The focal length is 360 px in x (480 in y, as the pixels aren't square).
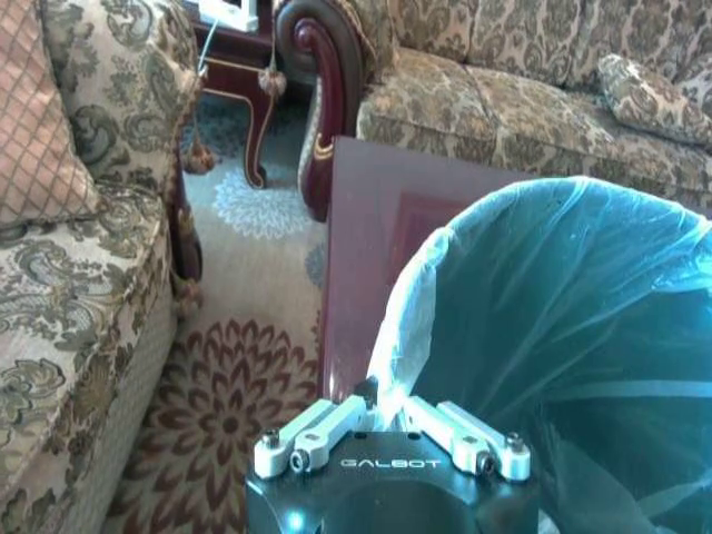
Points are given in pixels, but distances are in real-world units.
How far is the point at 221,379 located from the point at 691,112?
196.3 cm

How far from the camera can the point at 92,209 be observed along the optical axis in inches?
26.06

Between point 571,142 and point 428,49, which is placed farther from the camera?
point 428,49

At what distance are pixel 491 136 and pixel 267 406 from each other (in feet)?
3.42

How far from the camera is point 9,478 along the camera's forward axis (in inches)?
16.89

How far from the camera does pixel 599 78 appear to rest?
175.9 cm

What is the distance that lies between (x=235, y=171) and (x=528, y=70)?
1434 millimetres

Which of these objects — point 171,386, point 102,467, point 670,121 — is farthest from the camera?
point 670,121

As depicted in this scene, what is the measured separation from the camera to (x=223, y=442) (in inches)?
36.50

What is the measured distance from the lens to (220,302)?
3.851 ft

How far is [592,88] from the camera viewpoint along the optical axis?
1.78 m

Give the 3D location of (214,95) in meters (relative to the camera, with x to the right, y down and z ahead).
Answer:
(-0.559, -0.490, 1.357)

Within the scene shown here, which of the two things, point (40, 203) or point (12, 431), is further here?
point (40, 203)

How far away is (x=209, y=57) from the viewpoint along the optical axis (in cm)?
127.3

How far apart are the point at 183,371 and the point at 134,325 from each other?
41.4cm

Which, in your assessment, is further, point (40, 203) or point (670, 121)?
point (670, 121)

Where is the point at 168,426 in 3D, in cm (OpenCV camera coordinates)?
(-50.0, 30.9, 92.2)

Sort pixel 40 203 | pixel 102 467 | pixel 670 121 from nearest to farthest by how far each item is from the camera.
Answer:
pixel 40 203
pixel 102 467
pixel 670 121

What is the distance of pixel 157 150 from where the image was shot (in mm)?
770

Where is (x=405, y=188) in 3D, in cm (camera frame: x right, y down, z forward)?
(10.1, -13.7, 82.8)

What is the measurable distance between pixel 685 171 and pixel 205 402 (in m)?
1.85

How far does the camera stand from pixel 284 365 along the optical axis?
1.09m

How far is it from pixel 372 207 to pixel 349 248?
123 millimetres
